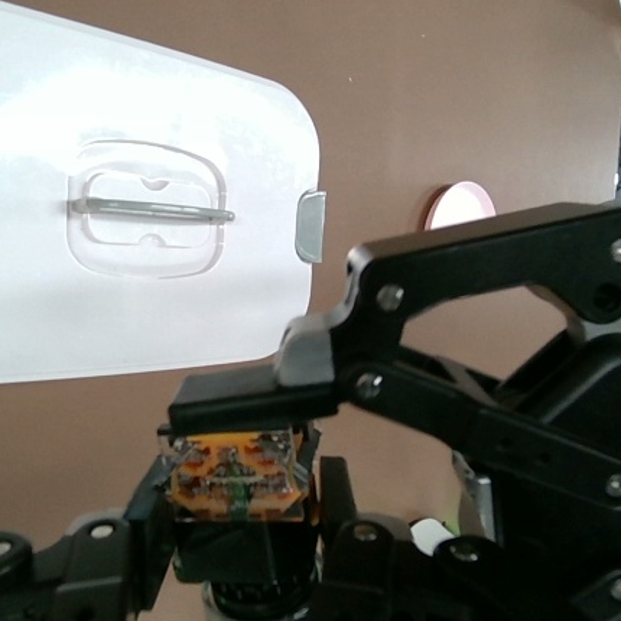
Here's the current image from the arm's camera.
The orange switch is roughly 1.9 cm across.
The orange switch sits 12.0 cm from the camera.
Measured along its longest side, the orange switch is about 3.0 cm.
